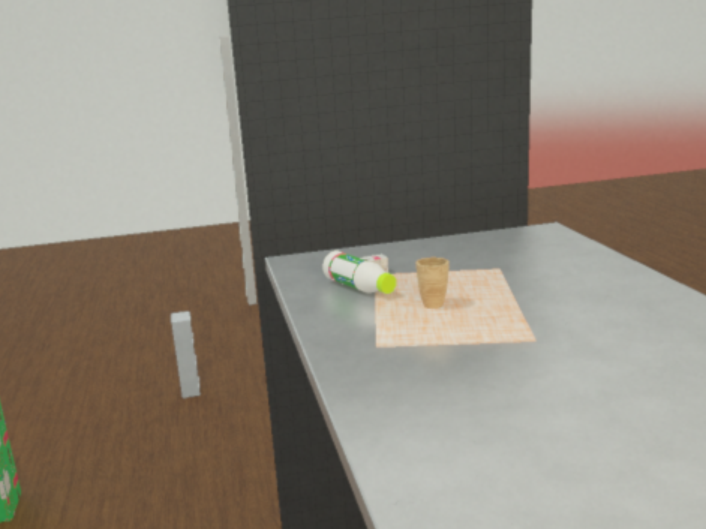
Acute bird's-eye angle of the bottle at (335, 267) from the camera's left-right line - 52 degrees
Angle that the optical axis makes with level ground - 18 degrees
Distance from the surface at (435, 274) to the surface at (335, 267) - 198 millimetres
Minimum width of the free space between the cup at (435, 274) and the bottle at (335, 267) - 47 millimetres
